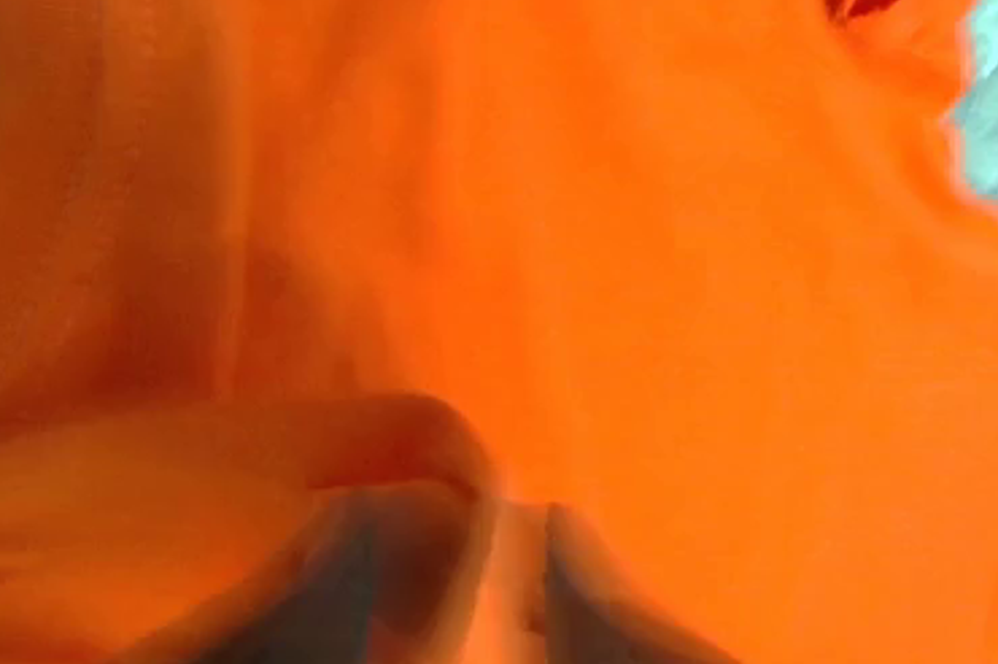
> How far forward until the jaws are level with the orange cloth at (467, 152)? Roughly is fine. Don't use digits.
eleven centimetres
> Does the hand's line of travel pass the orange cloth at a distance of 1 centimetre or less? Write 1 for yes and 0 for no.
0
